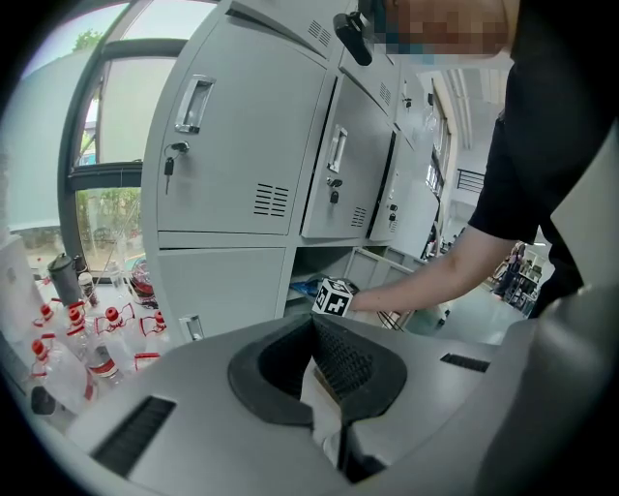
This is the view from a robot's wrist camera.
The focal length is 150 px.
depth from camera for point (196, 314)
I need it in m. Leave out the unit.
0.261
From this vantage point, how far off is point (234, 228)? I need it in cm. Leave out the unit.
27.0
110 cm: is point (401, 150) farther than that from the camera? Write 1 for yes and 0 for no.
0
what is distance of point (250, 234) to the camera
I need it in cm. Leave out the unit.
29.4
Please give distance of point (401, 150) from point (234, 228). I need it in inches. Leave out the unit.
24.5
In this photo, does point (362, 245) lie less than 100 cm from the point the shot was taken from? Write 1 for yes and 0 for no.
1
